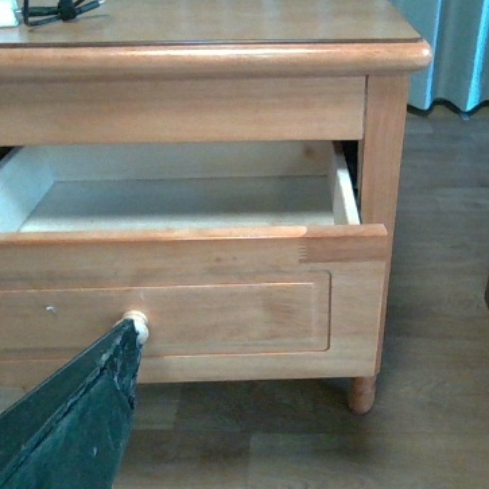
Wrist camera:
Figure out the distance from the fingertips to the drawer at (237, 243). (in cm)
approx. 27.3 centimetres
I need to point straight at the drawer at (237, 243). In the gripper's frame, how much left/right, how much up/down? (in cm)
left: 5.5 centimetres; down: 13.3 centimetres
